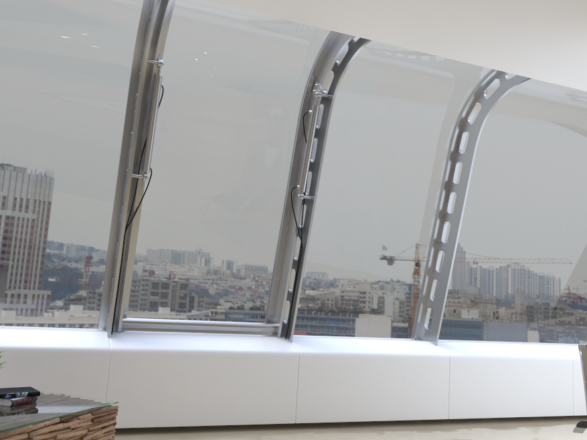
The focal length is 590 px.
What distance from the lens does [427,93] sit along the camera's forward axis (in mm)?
5468

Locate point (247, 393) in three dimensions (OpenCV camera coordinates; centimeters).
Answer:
(-38, 141, 486)

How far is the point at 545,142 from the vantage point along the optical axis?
20.2ft

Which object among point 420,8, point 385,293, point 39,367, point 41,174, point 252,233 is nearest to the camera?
point 420,8

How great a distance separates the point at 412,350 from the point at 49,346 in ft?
10.3

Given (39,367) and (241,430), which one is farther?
(241,430)

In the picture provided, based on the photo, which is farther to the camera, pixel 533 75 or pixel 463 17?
pixel 533 75

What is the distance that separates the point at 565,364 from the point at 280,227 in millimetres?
3344

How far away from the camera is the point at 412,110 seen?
5538 mm

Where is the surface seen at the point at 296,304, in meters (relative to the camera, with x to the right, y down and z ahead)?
(0.03, 0.74, 5.20)

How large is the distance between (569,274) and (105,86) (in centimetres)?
528

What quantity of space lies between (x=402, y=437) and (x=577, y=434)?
179 cm

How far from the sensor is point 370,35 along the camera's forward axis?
4.04 meters

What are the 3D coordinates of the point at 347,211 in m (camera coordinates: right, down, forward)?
(0.51, -0.08, 5.56)

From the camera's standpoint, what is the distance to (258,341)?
5.14 meters

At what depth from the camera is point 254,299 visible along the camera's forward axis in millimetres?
5406

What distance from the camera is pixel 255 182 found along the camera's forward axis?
519cm

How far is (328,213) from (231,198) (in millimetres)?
946

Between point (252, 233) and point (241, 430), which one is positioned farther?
point (252, 233)

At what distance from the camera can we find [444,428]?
17.7 feet

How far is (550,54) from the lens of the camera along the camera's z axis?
4.17 metres

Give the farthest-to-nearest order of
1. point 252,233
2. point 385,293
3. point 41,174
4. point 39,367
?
point 385,293 → point 252,233 → point 41,174 → point 39,367

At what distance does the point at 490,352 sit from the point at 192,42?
4.06 meters
